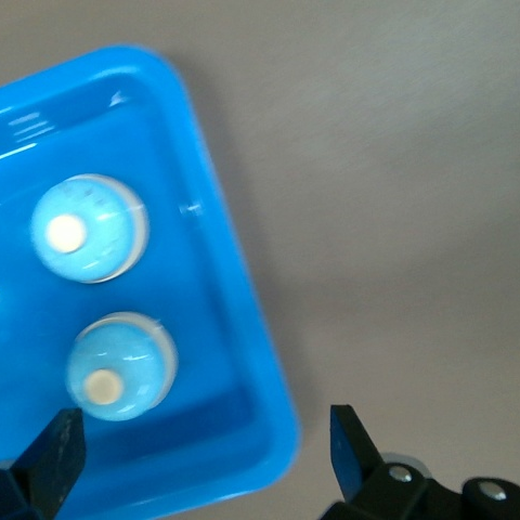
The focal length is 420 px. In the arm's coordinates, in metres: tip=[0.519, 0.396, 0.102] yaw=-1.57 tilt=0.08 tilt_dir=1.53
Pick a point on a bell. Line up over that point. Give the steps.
Bell: pixel (120, 366)
Going straight down, the gripper lands at: (229, 337)
Error right in the image ≈ -0.058 m
Error up in the image ≈ -0.006 m
Image right, in the arm's axes = (cos(yaw), sin(yaw)) = (cos(-1.57), sin(-1.57)) = (0.001, -1.000)
Image up, in the arm's axes = (-sin(yaw), cos(yaw)) = (1.000, 0.001)
Move = error right × image right + error up × image up = -0.058 × (0.001, -1.000) + (-0.006) × (1.000, 0.001) = (-0.006, 0.058) m
New position = tip + move = (0.519, 0.396) + (-0.006, 0.058) = (0.513, 0.454) m
Distance to move = √((-0.006)² + 0.058²) = 0.058 m
Lined up to begin with (within 0.02 m)? 0.058 ≥ 0.02, so no
